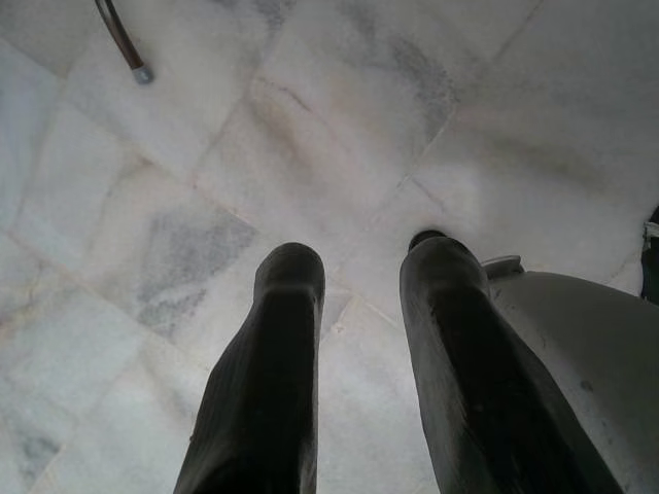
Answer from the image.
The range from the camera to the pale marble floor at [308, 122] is 0.619 m.
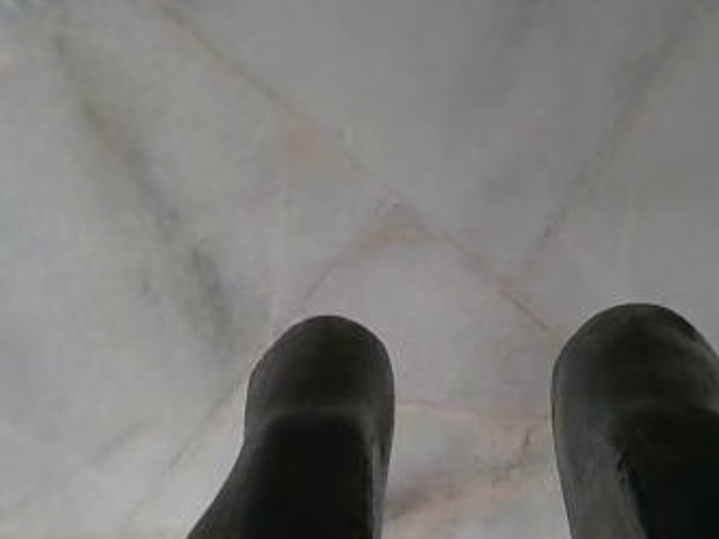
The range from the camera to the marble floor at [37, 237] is 0.689 m.
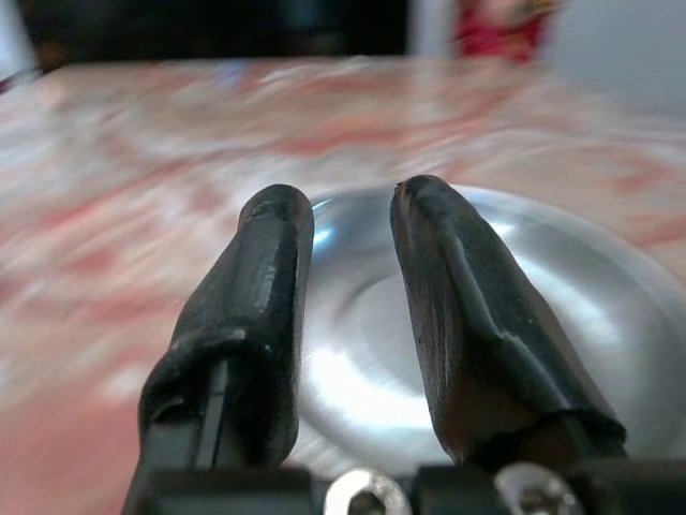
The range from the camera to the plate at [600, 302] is 0.203 m.
